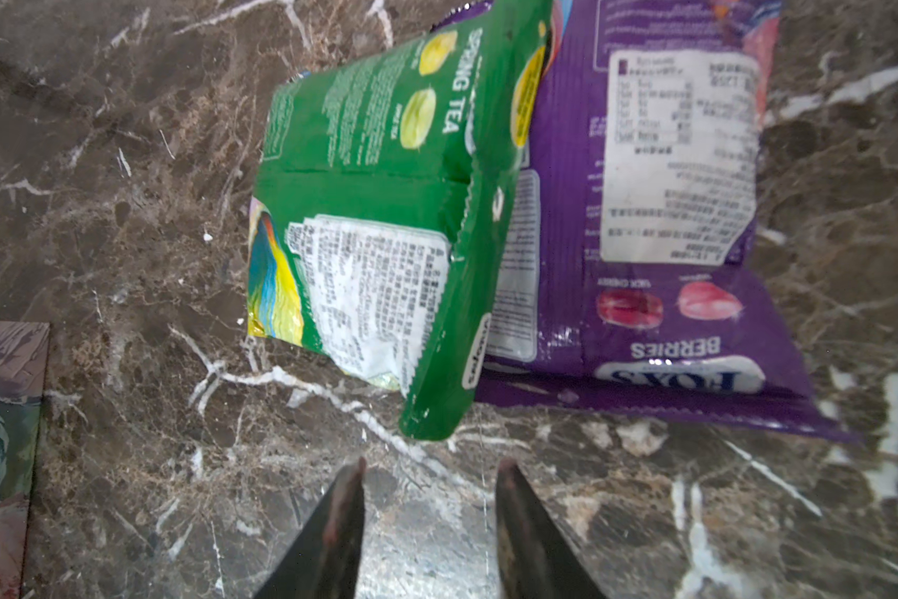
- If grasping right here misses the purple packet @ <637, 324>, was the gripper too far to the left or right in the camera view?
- Left
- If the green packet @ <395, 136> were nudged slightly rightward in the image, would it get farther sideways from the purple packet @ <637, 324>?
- No
